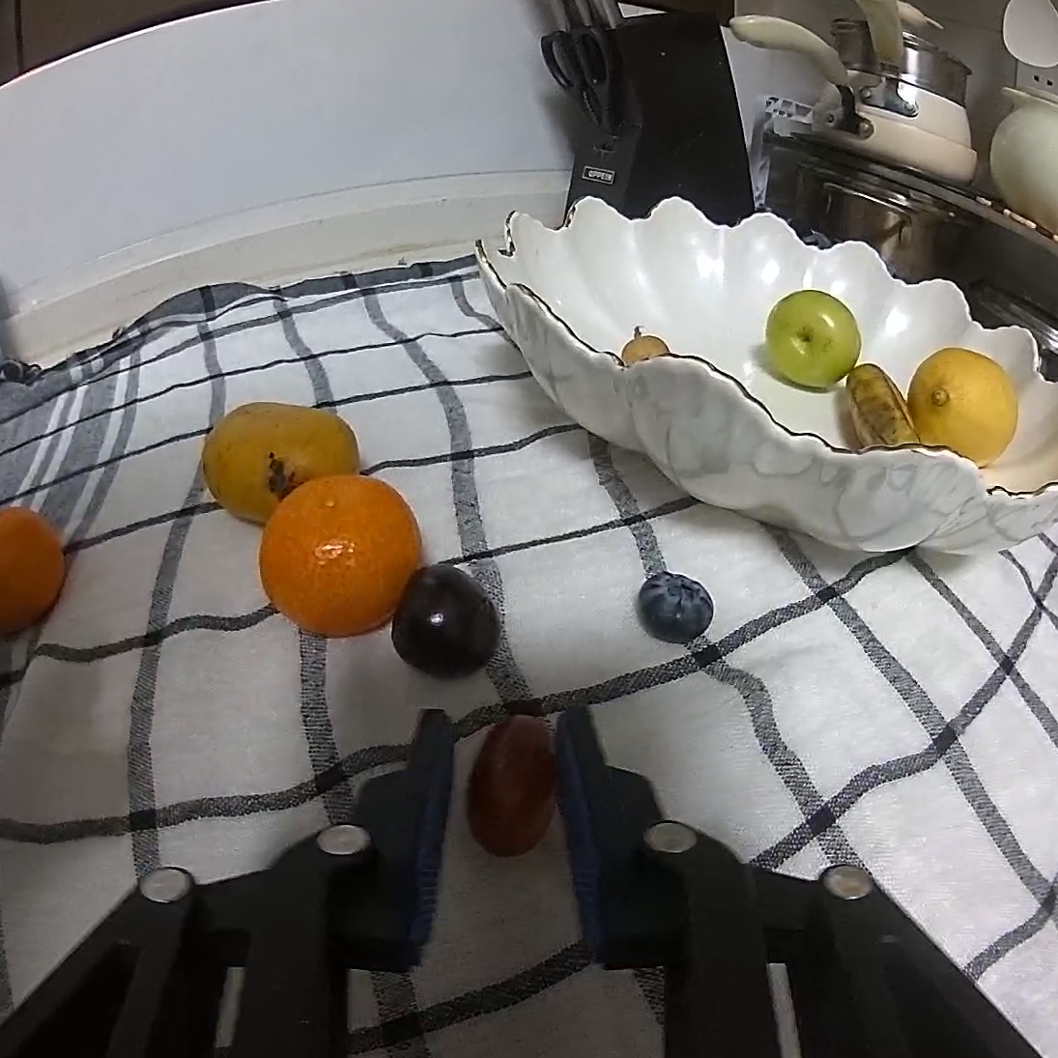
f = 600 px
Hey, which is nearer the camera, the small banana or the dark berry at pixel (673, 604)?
the dark berry
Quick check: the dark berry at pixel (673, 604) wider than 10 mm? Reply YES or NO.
YES
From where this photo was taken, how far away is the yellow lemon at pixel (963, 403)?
180 mm
